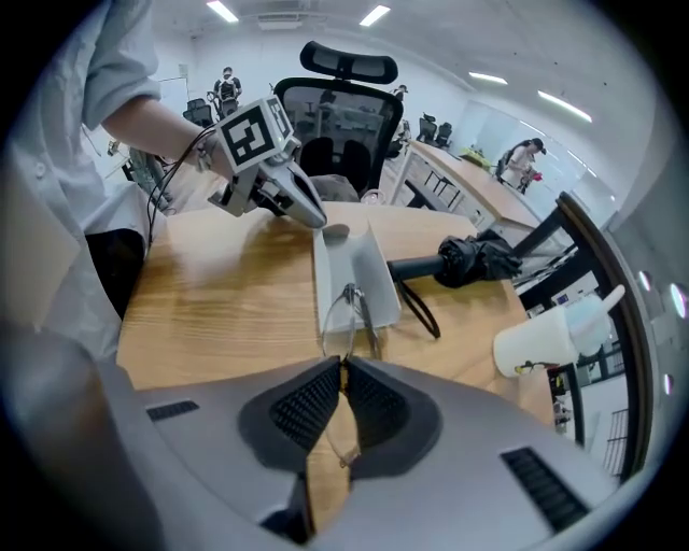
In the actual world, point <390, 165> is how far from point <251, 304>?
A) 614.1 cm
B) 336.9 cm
B) 336.9 cm
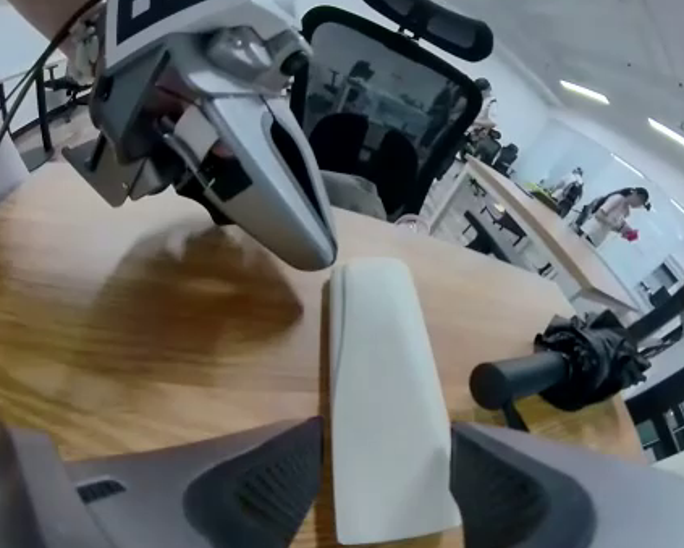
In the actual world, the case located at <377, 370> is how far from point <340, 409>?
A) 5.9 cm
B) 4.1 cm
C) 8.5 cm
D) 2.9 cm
D) 2.9 cm
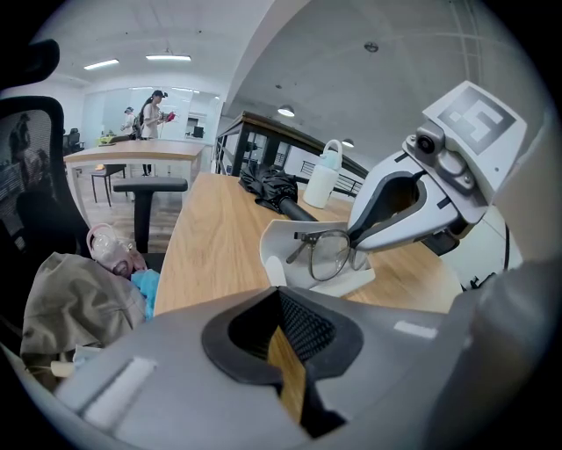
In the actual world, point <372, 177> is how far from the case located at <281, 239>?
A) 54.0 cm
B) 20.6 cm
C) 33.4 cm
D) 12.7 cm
D) 12.7 cm
